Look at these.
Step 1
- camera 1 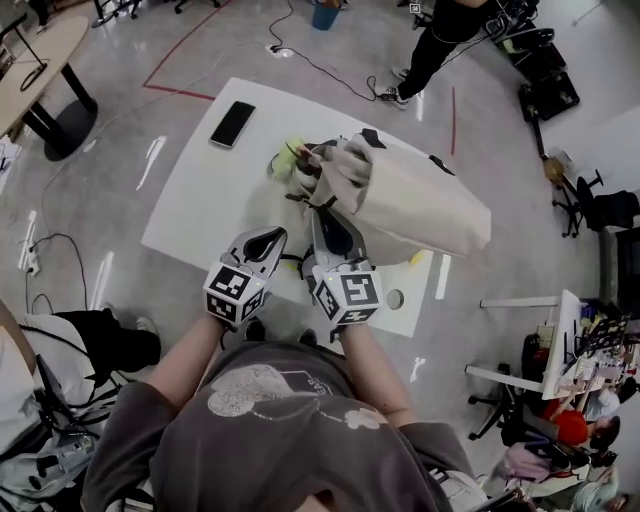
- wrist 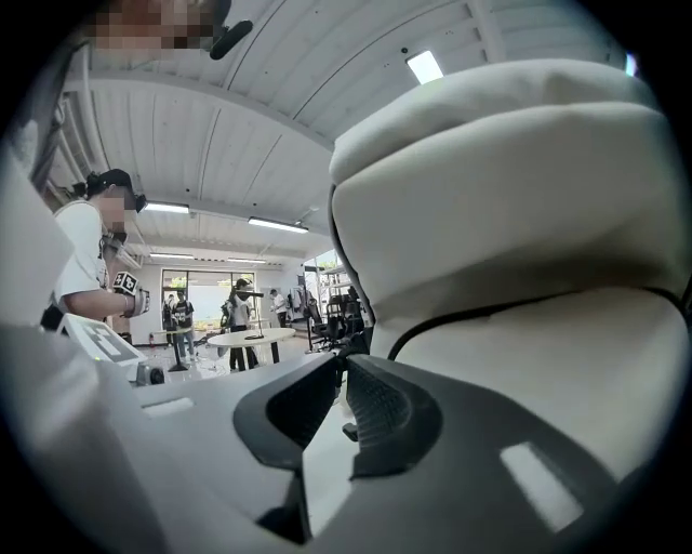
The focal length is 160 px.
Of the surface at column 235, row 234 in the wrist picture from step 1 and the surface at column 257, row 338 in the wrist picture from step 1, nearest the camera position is the surface at column 257, row 338 in the wrist picture from step 1.
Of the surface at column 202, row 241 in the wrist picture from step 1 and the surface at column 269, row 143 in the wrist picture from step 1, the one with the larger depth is the surface at column 202, row 241 in the wrist picture from step 1.
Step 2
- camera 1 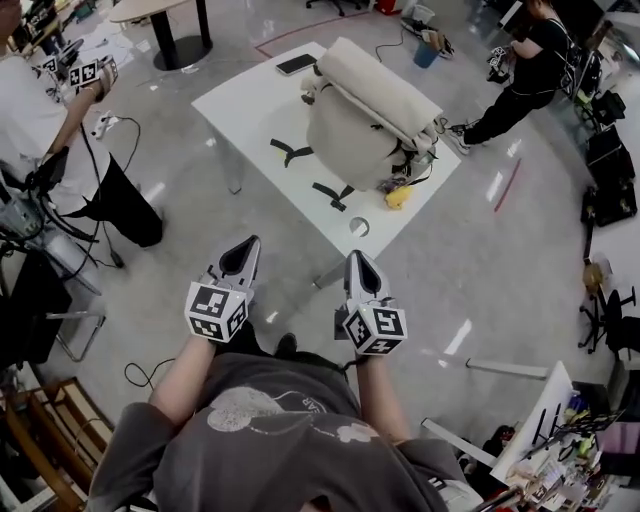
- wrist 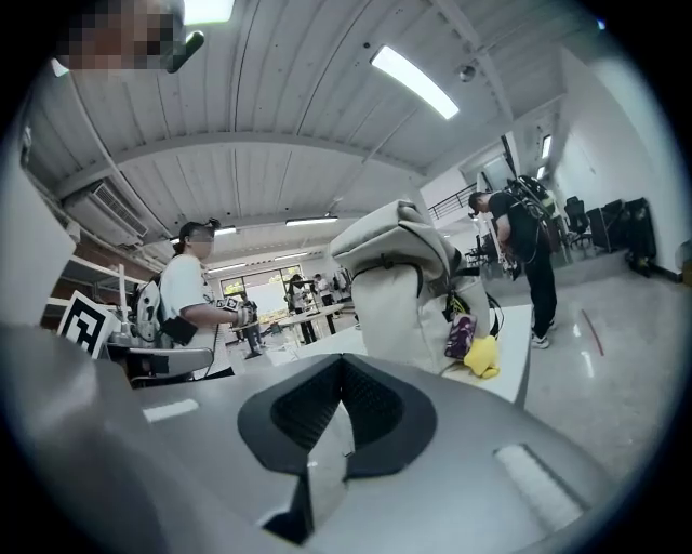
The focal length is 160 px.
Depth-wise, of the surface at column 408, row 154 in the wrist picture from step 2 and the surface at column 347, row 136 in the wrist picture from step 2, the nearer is the surface at column 347, row 136 in the wrist picture from step 2.
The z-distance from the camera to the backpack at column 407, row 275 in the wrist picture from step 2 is 1 ft.
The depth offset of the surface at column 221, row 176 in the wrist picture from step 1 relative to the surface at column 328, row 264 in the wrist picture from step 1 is -9 ft.
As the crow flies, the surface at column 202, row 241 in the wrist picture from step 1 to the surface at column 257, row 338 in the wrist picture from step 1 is 12 ft.
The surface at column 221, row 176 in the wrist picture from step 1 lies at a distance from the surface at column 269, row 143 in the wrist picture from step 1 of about 3 ft.
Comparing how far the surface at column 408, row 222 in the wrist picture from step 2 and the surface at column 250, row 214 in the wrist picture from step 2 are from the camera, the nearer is the surface at column 408, row 222 in the wrist picture from step 2.
